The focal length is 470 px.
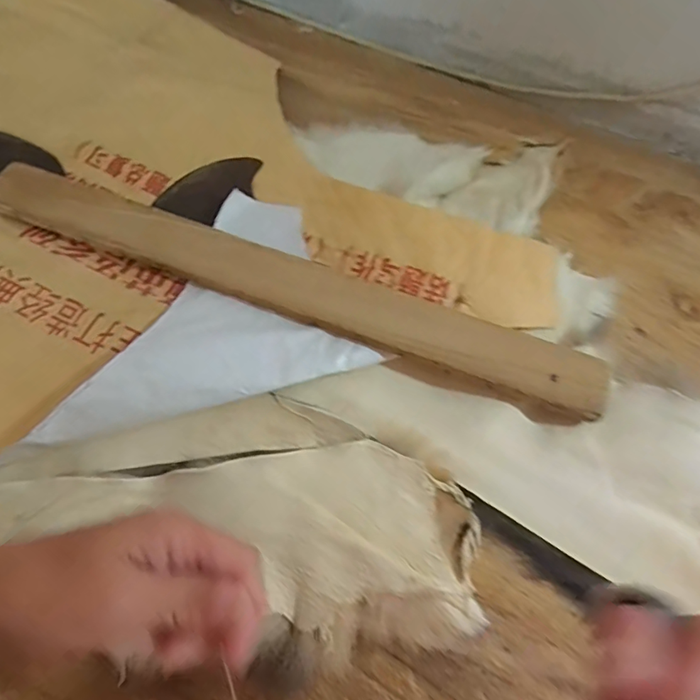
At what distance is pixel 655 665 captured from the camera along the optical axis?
0.123 metres

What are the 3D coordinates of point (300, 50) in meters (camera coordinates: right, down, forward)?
(-0.055, -0.324, 0.516)

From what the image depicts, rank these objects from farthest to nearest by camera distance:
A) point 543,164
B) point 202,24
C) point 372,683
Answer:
point 202,24 > point 543,164 > point 372,683

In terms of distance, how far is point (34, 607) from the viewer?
17.0cm

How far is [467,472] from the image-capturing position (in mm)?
317

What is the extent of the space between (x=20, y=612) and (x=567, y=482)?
30.1cm

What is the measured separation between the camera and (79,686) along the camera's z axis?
0.263 m

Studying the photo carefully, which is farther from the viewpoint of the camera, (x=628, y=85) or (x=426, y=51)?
(x=426, y=51)

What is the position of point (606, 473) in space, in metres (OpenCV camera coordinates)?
(0.166, 0.080, 0.311)

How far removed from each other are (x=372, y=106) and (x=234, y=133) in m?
0.143

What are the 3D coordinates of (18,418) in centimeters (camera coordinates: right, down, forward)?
(-22.9, 4.7, 31.8)

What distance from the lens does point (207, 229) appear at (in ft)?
1.225

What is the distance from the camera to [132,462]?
30.5 cm

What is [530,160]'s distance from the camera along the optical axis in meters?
0.446

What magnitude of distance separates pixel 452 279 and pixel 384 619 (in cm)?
24.2

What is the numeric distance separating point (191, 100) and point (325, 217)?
185mm

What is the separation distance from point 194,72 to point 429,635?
51.4cm

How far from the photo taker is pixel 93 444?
0.303 m

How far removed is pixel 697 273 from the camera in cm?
41.5

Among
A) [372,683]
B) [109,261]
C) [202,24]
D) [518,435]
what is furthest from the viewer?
[202,24]

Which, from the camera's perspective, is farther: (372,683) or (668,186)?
(668,186)

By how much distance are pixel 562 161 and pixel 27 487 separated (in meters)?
0.505

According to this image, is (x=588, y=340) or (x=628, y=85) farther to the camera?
(x=628, y=85)
